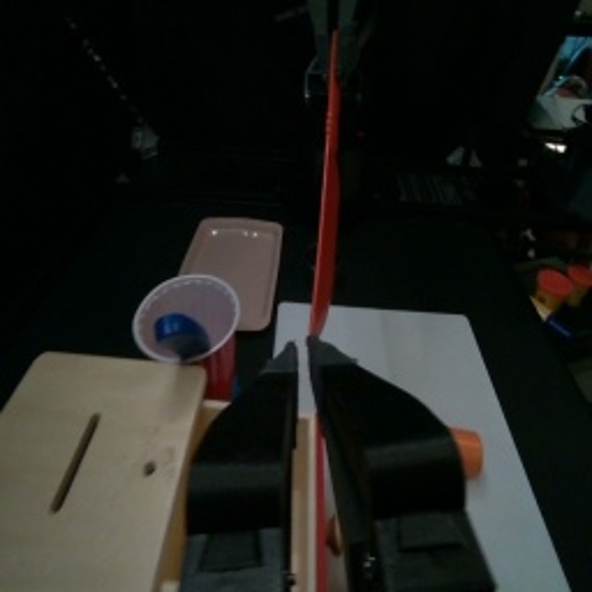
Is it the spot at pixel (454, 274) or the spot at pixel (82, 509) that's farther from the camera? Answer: The spot at pixel (454, 274).
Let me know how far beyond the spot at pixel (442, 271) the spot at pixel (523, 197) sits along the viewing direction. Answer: 15.5 centimetres.
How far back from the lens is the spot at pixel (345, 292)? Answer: 59.9 centimetres.
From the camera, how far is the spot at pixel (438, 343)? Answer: 53.0 centimetres.
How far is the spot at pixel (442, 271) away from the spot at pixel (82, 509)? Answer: 58.8 centimetres.
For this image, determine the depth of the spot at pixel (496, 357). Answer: 52.1 centimetres.
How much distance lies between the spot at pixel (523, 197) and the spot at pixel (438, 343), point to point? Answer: 45.7 centimetres.
